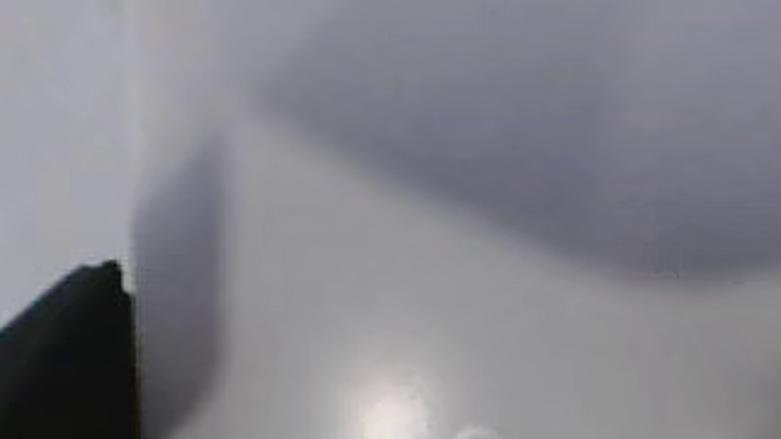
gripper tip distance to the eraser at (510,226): 2.7 cm
